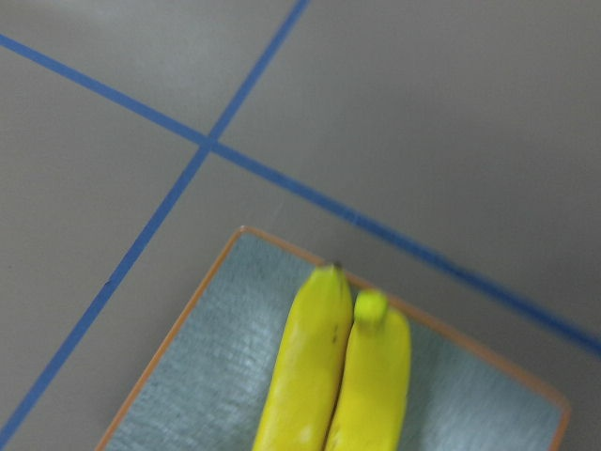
### What's the distance to the spot at (10, 275) from the camera position? I need it in m.
Roughly 0.342 m.

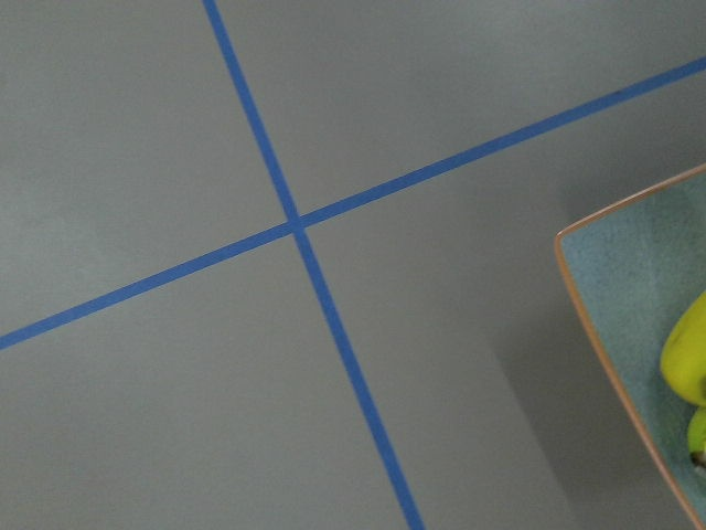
### What's the distance to the spot at (419, 330) from the camera position? I need it in m.
Roughly 0.369 m.

